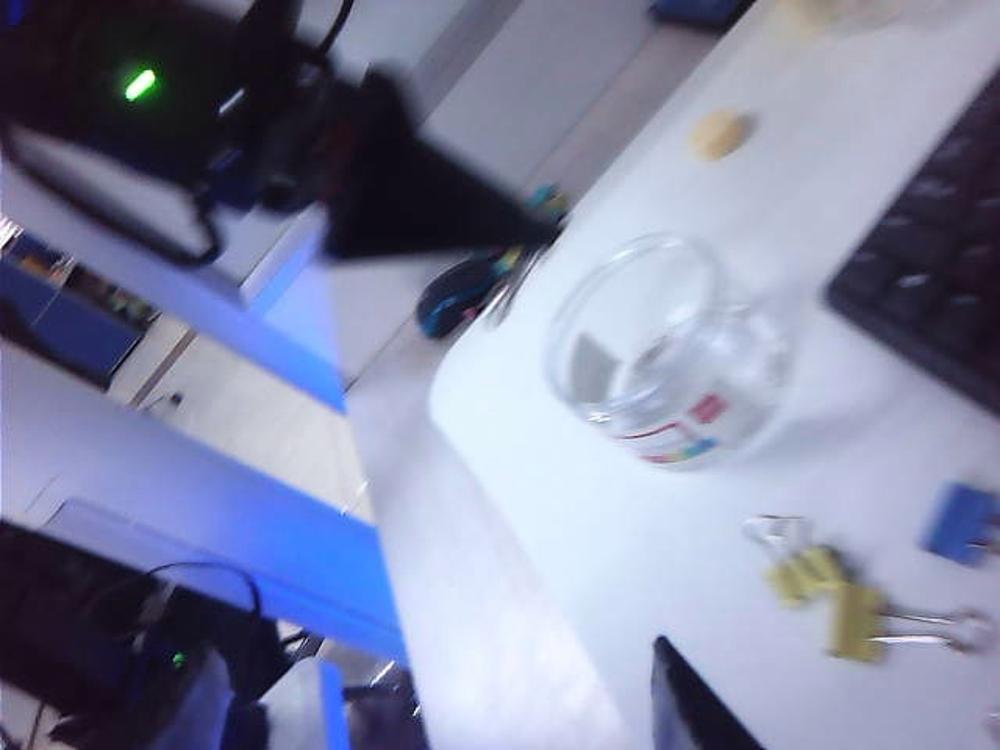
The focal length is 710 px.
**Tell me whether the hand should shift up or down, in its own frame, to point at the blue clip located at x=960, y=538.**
Down

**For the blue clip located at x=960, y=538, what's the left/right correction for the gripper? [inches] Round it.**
Right: 6 inches

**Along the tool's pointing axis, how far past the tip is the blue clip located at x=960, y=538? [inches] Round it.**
5 inches

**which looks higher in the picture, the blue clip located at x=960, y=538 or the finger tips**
The blue clip located at x=960, y=538

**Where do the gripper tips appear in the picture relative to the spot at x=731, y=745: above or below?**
Above

